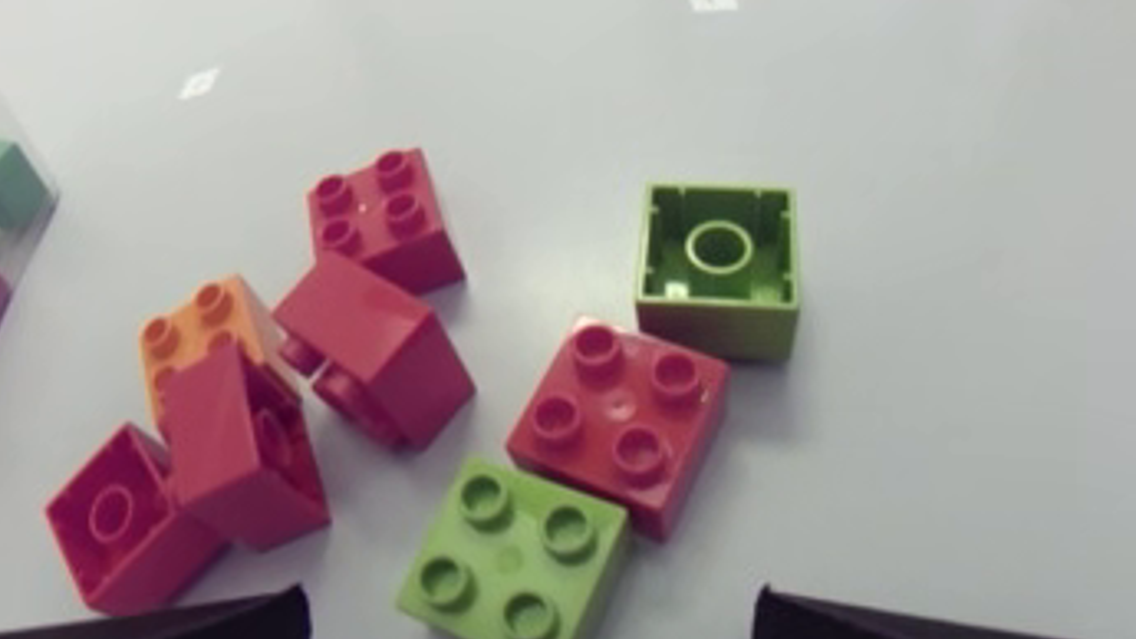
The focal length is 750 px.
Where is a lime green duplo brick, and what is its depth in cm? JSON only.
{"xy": [518, 558], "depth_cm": 12.6}
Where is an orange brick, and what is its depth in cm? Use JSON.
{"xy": [225, 311], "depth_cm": 16.5}
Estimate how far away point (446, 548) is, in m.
0.13
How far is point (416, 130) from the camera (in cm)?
21.0
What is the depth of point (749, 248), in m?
0.14
